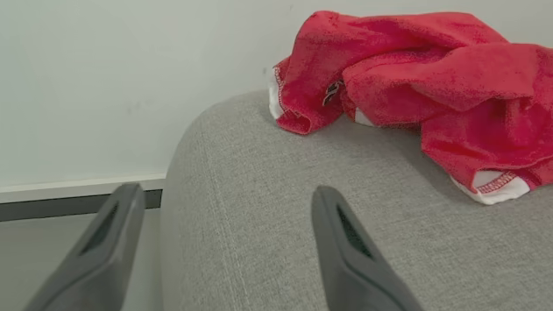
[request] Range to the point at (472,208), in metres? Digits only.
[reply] 0.258
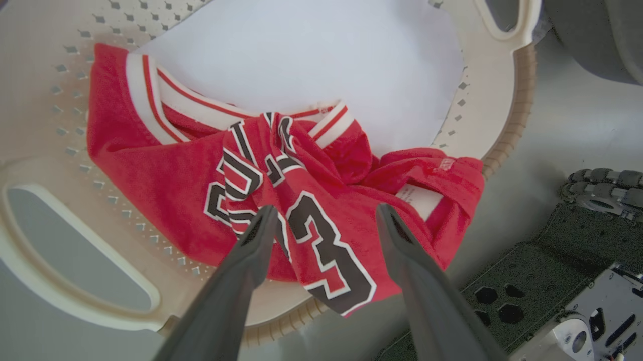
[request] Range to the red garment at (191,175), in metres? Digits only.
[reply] 0.170
